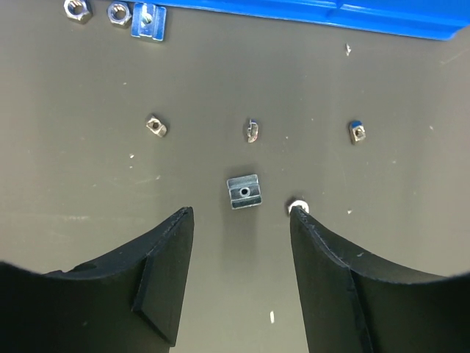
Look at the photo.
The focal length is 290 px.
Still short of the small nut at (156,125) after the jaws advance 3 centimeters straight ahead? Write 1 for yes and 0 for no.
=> 1
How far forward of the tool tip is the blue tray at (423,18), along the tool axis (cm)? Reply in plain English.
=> Projected onto the approach axis, the distance from the fingertips to the blue tray at (423,18) comes to 9.6 centimeters.
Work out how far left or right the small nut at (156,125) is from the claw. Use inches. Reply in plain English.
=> The lateral move that lines the hand up with the small nut at (156,125) is 2.1 inches left.
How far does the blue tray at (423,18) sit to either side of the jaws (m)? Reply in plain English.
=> Lining my fingers up with the blue tray at (423,18) takes a sideways move of 0.105 meters right.
